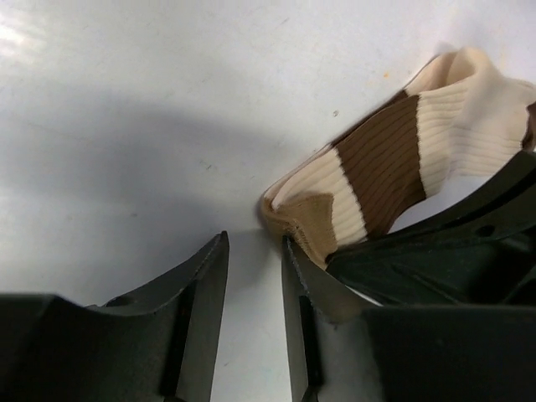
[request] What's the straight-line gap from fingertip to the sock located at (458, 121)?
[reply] Roughly 16.5cm.
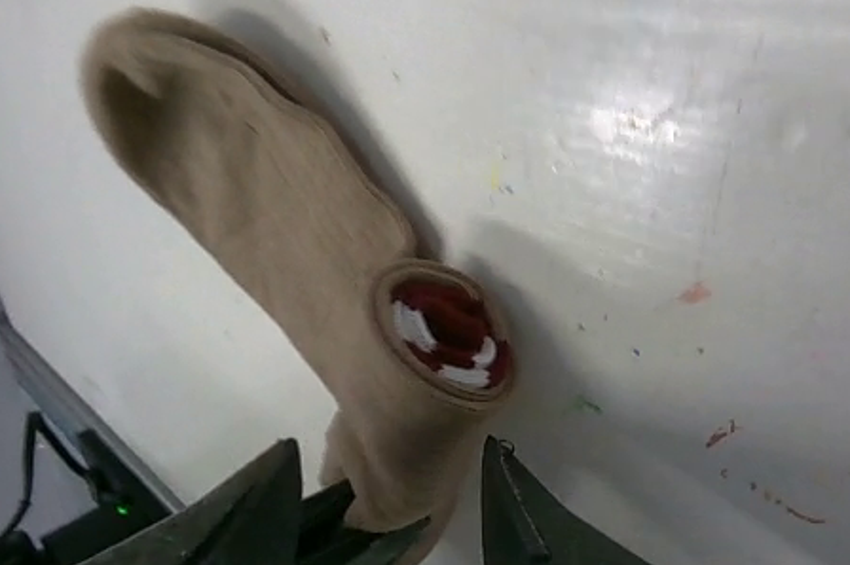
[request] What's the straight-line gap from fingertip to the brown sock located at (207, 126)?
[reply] Roughly 11.7cm.
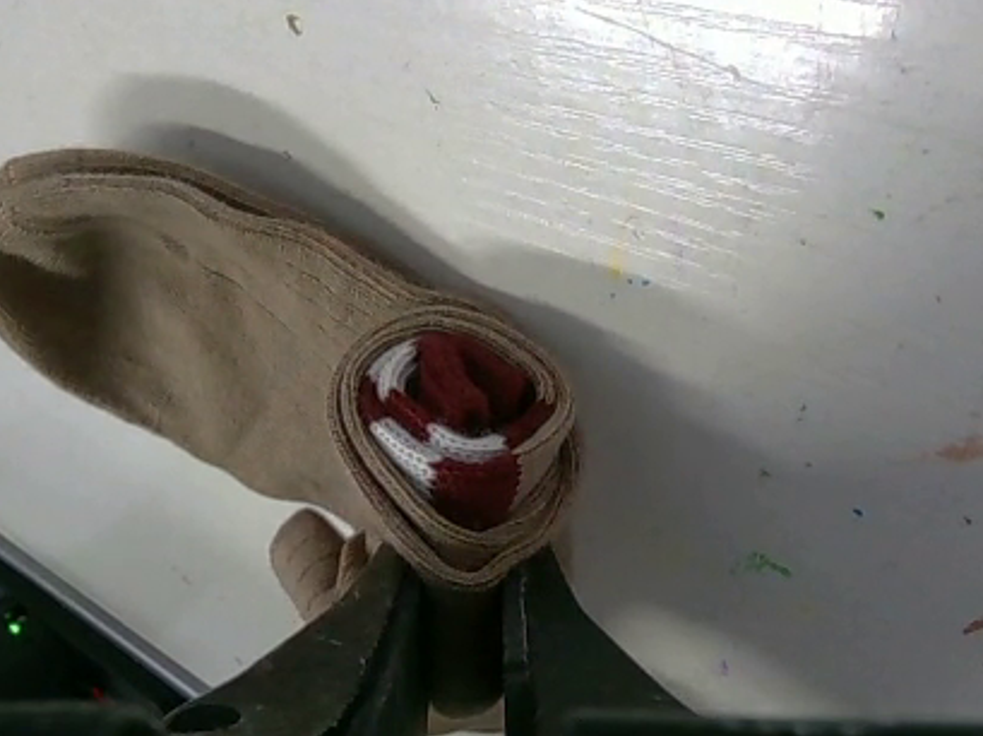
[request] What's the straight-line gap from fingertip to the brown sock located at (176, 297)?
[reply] Roughly 7.7cm.
